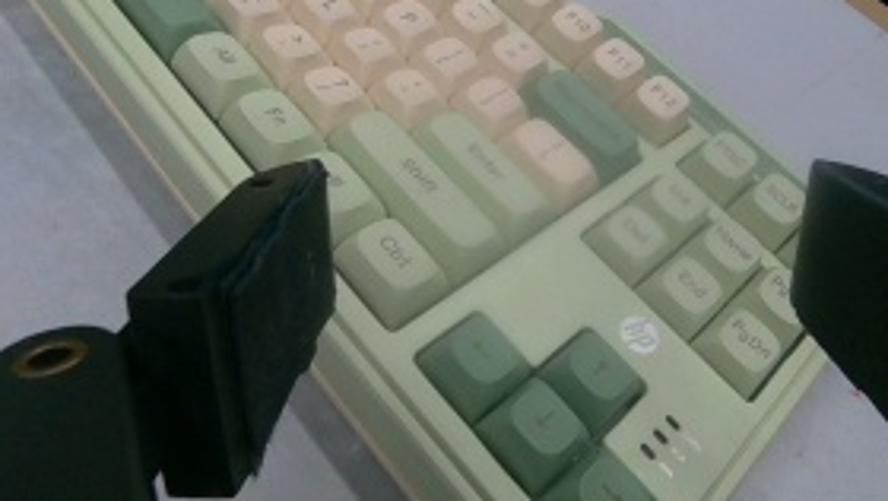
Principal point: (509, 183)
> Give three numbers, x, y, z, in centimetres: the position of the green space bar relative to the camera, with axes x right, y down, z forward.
[-9.1, -4.7, 18.1]
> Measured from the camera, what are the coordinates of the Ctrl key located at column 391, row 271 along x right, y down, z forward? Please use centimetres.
[-2.6, 1.9, 15.0]
